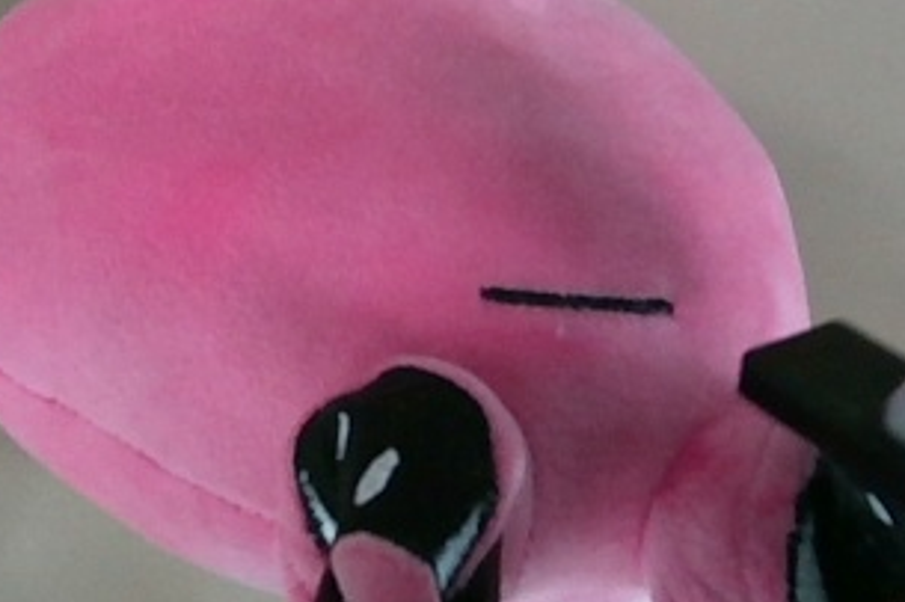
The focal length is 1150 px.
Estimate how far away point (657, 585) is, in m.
0.176
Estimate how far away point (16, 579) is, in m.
0.608
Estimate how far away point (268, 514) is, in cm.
17.4
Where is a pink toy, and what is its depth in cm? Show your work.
Location: (256, 170)
Edges: (130, 524), (793, 242)
Span in the image = √((793 − 130)² + (524 − 242)²) = 720 px
Actual span ≈ 12.5 cm
Distance = focal length × actual span / span in the image = 1150 × 12.5 / 720 = 20.0 cm
